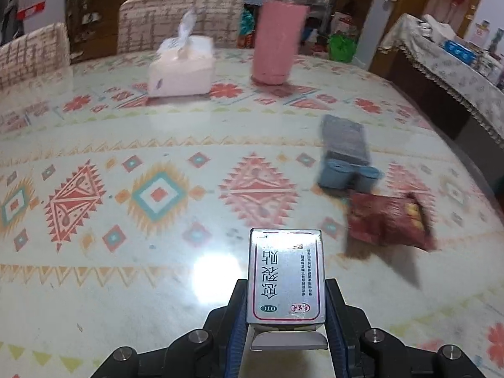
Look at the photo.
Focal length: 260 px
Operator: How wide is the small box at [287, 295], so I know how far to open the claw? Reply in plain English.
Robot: The width of the small box at [287, 295] is 1.3 inches.
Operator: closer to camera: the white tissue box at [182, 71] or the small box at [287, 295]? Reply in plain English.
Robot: Between the white tissue box at [182, 71] and the small box at [287, 295], the one more in the foreground is the small box.
